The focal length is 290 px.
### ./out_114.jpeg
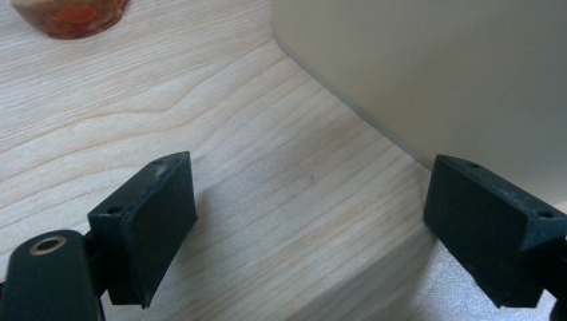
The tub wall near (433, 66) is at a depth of 3.3 inches.
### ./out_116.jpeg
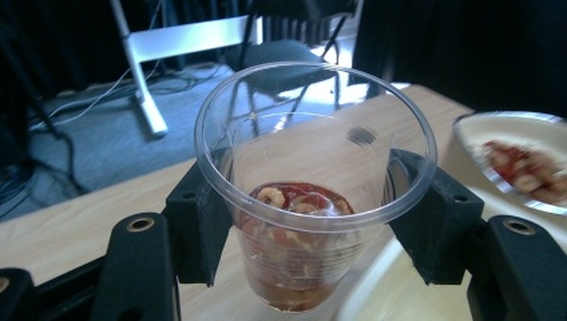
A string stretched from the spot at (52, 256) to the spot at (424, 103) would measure 25.4 inches.
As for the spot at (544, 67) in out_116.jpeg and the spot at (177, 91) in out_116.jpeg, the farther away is the spot at (177, 91) in out_116.jpeg.
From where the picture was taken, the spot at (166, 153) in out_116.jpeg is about 54.4 inches away.
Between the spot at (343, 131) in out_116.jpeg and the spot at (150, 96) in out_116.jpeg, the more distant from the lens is the spot at (150, 96) in out_116.jpeg.
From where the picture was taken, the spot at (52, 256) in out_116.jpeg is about 12.3 inches away.
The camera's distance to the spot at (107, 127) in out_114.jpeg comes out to 4.6 inches.
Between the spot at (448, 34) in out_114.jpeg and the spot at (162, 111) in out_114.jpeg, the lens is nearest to the spot at (448, 34) in out_114.jpeg.
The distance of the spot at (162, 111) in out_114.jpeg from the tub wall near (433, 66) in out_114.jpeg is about 4.0 inches.
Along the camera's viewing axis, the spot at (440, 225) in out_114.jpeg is 3.4 inches out.
